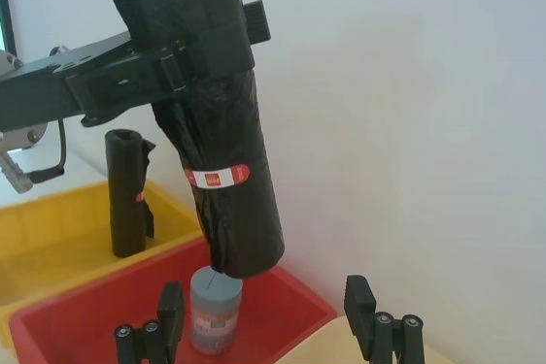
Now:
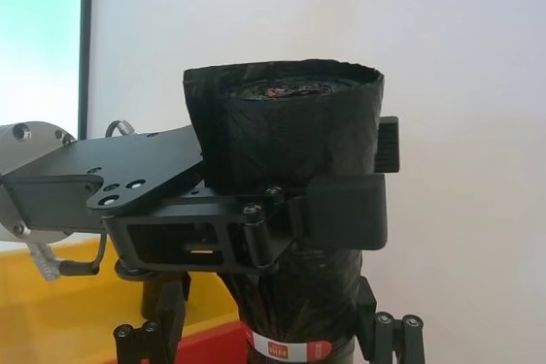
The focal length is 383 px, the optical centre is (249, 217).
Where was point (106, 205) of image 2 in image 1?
[74, 70]
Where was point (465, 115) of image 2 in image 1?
[352, 20]
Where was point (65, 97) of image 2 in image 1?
out of view
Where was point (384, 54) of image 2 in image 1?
out of view
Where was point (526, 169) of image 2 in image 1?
[399, 55]
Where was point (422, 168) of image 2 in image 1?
[327, 72]
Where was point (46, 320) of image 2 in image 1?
[25, 271]
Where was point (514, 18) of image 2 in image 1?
out of view
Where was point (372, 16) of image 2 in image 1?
out of view
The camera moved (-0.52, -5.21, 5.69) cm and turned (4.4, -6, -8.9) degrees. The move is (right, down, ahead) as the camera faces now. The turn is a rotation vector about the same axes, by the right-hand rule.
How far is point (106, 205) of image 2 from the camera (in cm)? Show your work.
In image 1: (74, 70)
Lens distortion: small
Without the rotation = (74, 70) rotated by (-4.4, 6, 8.9) degrees = (145, 87)
Parallax in y = 87 − 205 = -118 px
Pixels from centre = 87 − 217 = -130 px
Depth = (focal length × move down − pixels from centre × move ahead) / parallax = (383 × (-5.21) − (-130) × 5.69) / (-118) = (-1995.43 − (-739.7)) / (-118) = -1255.73 / (-118) = 10.6 cm
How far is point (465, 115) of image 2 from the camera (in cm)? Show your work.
In image 1: (352, 20)
Lens distortion: small
Without the rotation = (352, 20) rotated by (-4.4, 6, 8.9) degrees = (419, 70)
Parallax in x = 419 − 465 = -46 px
Pixels from centre = 419 − 249 = 170 px
Depth = (focal length × move right − pixels from centre × move ahead) / parallax = (383 × (-0.52) − 170 × 5.69) / (-46) = (-199.16 − 967.3) / (-46) = -1166.46 / (-46) = 25.4 cm
